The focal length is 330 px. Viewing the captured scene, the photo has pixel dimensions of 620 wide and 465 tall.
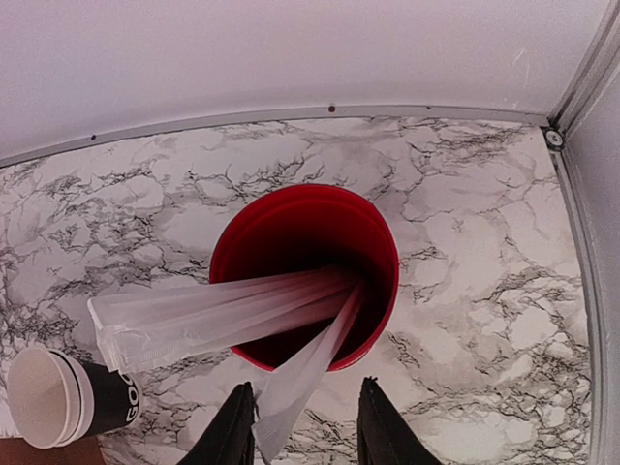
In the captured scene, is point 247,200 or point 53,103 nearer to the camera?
point 247,200

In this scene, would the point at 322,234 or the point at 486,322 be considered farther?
the point at 486,322

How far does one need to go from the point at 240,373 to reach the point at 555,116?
53.1 centimetres

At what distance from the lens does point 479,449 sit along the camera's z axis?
9.18 inches

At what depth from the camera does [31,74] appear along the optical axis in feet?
1.16

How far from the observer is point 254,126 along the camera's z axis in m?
0.42

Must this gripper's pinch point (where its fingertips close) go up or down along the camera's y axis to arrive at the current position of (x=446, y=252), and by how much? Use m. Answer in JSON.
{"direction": "up", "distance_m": 0.029}

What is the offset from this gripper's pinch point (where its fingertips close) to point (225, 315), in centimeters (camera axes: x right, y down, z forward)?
(-3.9, -1.0, 6.3)

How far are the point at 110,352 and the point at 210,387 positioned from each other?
0.713 feet

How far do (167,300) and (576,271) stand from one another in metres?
0.39

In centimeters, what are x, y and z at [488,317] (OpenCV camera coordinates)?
(18.1, 8.5, 28.2)

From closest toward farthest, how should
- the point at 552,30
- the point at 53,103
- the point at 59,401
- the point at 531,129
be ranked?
the point at 59,401
the point at 552,30
the point at 531,129
the point at 53,103

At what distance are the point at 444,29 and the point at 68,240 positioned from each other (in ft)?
1.81

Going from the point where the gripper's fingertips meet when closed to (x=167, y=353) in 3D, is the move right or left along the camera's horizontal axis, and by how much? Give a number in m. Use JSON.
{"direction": "left", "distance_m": 0.056}

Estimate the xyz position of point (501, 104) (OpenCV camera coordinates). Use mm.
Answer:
(275, -174, 383)

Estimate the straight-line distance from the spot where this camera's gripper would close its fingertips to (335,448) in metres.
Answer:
0.22

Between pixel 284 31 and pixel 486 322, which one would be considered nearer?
pixel 486 322

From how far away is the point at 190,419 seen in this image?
0.28 metres

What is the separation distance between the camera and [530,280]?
288 millimetres

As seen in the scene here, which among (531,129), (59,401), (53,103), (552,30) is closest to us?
(59,401)

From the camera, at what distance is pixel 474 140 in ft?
1.19

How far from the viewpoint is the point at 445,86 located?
376mm

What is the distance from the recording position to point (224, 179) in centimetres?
39.1

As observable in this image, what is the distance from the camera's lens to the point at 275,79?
395 mm

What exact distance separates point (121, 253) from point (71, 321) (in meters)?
0.12

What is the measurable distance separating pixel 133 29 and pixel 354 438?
498 mm

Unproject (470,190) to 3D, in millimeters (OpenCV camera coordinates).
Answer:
(187, -44, 338)
